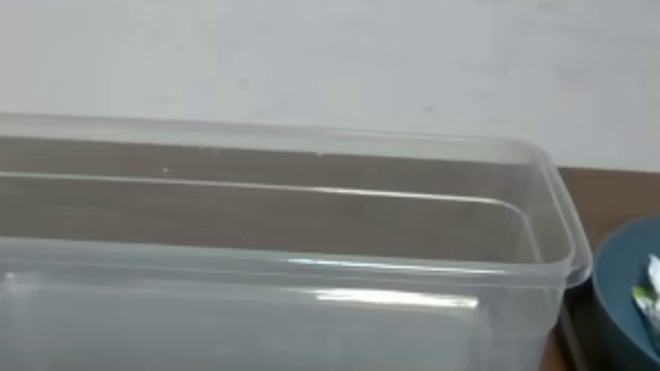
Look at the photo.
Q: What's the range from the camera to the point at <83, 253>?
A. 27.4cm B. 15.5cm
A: A. 27.4cm
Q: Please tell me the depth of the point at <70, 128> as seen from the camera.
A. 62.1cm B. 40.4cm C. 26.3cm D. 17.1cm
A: B. 40.4cm
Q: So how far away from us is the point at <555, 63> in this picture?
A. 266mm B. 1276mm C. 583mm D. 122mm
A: C. 583mm
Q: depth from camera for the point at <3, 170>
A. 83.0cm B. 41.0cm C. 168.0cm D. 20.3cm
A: B. 41.0cm
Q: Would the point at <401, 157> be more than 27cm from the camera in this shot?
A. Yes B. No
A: A. Yes
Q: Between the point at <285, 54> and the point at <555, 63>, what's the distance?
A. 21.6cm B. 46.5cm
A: A. 21.6cm
